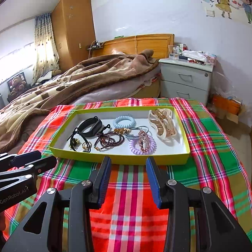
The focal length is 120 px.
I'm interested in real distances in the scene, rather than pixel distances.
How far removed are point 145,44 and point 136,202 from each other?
56.83 inches

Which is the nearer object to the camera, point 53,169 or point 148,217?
point 148,217

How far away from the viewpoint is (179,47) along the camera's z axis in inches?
36.69

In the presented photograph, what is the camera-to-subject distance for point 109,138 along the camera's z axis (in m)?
0.247

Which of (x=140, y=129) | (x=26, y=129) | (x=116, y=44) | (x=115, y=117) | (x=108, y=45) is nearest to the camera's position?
(x=140, y=129)

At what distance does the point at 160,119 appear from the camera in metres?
0.230

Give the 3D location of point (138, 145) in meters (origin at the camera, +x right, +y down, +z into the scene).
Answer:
(0.026, 0.039, 0.232)

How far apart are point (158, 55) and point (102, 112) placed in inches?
44.63

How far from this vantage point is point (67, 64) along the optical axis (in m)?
1.776

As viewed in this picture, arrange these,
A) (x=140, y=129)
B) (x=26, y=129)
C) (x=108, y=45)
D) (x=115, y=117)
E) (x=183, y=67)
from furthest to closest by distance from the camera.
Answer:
1. (x=108, y=45)
2. (x=183, y=67)
3. (x=26, y=129)
4. (x=115, y=117)
5. (x=140, y=129)

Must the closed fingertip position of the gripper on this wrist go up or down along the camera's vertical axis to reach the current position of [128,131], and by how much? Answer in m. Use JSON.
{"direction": "up", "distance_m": 0.029}

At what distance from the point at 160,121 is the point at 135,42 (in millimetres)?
1412

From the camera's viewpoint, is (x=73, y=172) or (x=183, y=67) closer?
(x=73, y=172)

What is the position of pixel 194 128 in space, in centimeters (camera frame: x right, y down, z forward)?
(16.7, 0.5, 25.5)

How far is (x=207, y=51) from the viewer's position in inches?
31.33

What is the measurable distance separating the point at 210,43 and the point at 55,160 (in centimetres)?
138.3

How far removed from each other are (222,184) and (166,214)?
0.112 metres

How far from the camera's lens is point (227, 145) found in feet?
0.645

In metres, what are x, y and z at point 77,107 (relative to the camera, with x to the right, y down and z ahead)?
(-0.176, -0.069, 0.407)

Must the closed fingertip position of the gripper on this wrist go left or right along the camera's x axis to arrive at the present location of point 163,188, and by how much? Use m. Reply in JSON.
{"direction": "right", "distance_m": 0.023}

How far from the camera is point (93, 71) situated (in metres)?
1.002

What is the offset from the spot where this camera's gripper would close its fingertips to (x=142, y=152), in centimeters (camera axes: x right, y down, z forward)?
(2.7, 0.8, 8.6)

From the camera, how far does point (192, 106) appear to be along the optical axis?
13.25 inches

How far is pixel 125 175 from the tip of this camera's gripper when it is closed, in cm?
7.6

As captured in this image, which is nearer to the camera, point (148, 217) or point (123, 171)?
point (148, 217)

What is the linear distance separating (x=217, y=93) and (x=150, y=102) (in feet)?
2.849

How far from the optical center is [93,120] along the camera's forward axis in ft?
1.013
